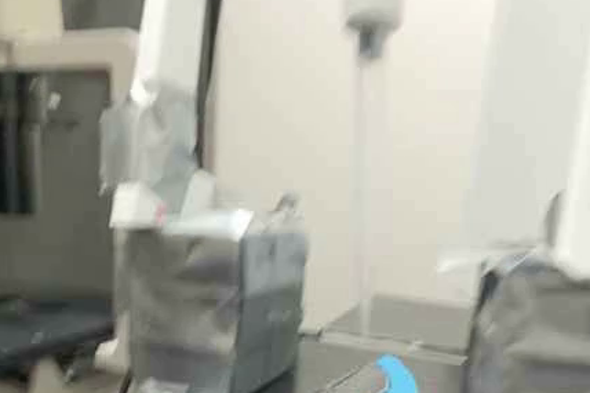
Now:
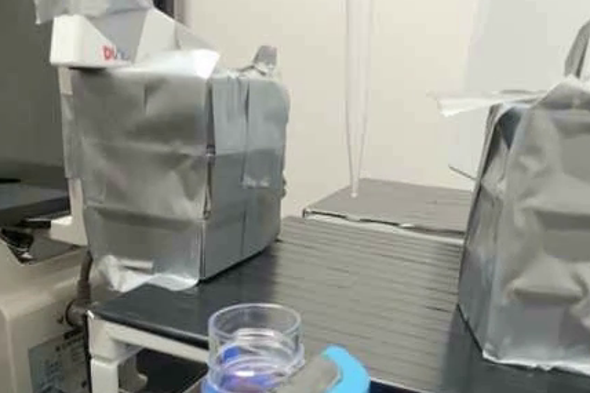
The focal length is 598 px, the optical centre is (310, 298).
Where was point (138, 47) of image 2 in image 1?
[183, 205]
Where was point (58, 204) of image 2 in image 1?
[104, 329]
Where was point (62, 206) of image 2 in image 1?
[107, 330]
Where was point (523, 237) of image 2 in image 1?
[510, 378]
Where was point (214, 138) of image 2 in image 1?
[245, 282]
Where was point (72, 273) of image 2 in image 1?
[111, 392]
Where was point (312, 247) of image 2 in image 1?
[328, 369]
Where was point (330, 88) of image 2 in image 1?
[345, 208]
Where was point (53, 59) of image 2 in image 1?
[113, 221]
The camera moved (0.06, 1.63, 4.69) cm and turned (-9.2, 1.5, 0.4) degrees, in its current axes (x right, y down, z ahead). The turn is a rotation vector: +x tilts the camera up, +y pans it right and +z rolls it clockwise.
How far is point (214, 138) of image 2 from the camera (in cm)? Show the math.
Same point in image 1: (245, 282)
Lens distortion: small
Corrected for the turn = (245, 282) rotated by (9.2, -1.5, -0.4) degrees = (227, 185)
Parallax in y = 185 - 138 = 47 px
Pixels from centre = 185 - 298 = -113 px
Depth = (focal length × move down - pixels from centre × move ahead) / parallax = (598 × 1.63 - (-113) × 4.69) / 47 = (974.74 - (-529.97)) / 47 = 1504.71 / 47 = 32.0 cm
